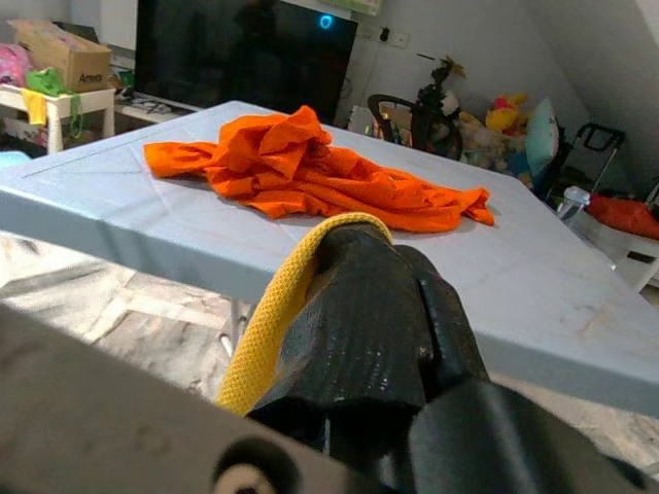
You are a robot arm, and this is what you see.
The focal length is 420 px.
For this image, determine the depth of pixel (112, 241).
364mm
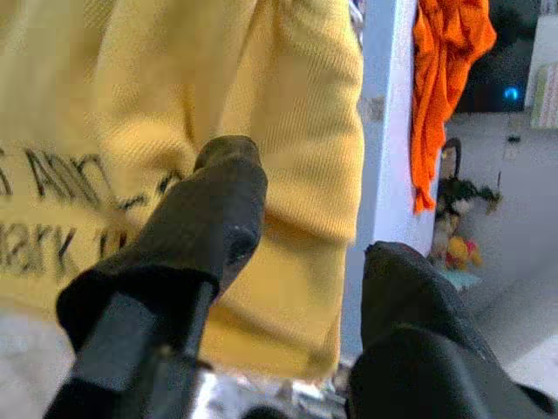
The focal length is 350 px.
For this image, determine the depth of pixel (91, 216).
124mm
